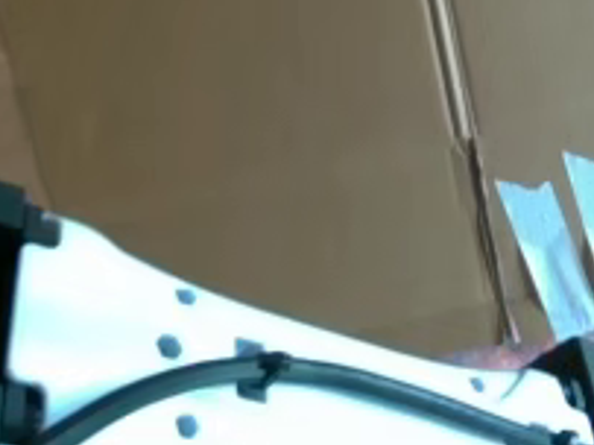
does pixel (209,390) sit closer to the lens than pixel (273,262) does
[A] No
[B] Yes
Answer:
B
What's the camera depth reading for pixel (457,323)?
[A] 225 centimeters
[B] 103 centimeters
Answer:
B
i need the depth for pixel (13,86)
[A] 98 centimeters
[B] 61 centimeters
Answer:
A
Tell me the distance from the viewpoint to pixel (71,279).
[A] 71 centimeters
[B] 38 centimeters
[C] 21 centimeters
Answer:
C
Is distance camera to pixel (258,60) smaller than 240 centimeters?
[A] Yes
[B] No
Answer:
A
